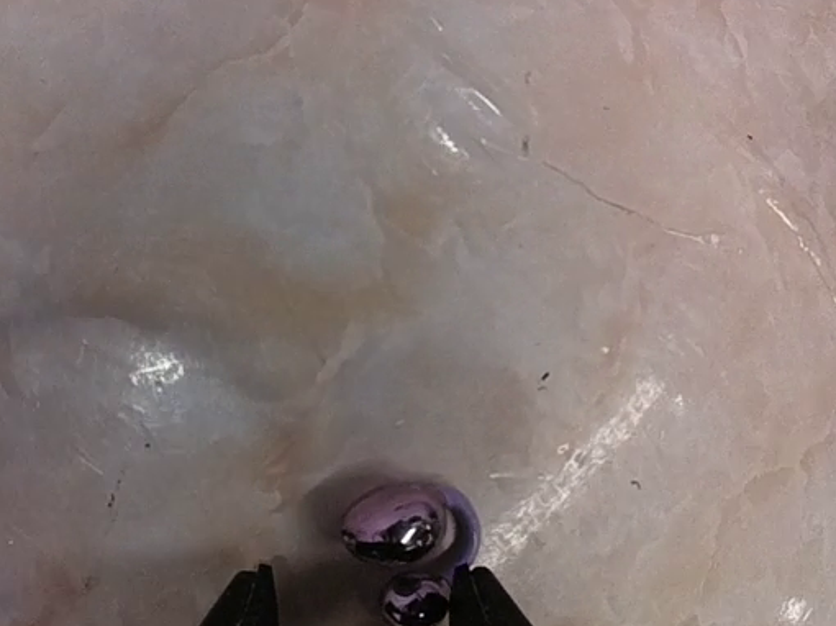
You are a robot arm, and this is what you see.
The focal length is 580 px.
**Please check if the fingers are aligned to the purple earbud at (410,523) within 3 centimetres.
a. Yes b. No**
a.

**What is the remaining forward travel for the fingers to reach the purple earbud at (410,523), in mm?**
7 millimetres

